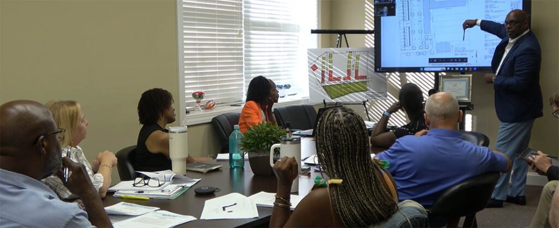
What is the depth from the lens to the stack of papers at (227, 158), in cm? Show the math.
Edge pixels: (216, 156), (248, 156)
Physical size across the line of sight ≈ 19.7 cm
Apparent size = 248 - 216 = 32 px
Focal length ≈ 530 px
Depth = focal length · physical size / apparent size = 530 · 19.7 / 32 = 326.3 cm
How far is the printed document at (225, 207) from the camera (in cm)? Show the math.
Edge pixels: (200, 216), (258, 214)
Physical size across the line of sight ≈ 24.1 cm
Apparent size = √((258 - 200)² + (216 - 214)²) = 58 px
Depth = focal length · physical size / apparent size = 530 · 24.1 / 58 = 220.2 cm
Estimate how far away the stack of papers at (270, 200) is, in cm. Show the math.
Edge pixels: (248, 197), (299, 202)
Physical size across the line of sight ≈ 22.0 cm
Apparent size = √((299 - 248)² + (202 - 197)²) = 51 px
Depth = focal length · physical size / apparent size = 530 · 22.0 / 51 = 228.6 cm
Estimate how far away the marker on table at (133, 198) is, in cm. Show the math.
Edge pixels: (120, 196), (149, 198)
Physical size across the line of sight ≈ 12.9 cm
Apparent size = √((149 - 120)² + (198 - 196)²) = 29 px
Depth = focal length · physical size / apparent size = 530 · 12.9 / 29 = 235.8 cm
